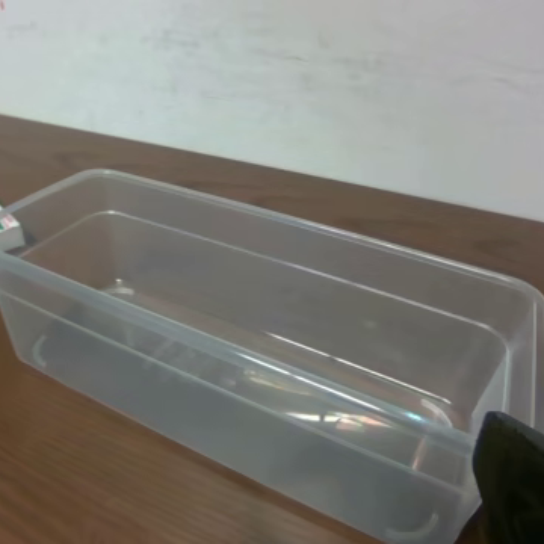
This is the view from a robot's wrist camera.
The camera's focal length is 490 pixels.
lateral delta fingertips to the container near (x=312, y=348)
Reply in plain English.
=> Roughly 0.058 m right.
would 0.44 m of forward travel leave the gripper short of the container
Yes or no?
=> no
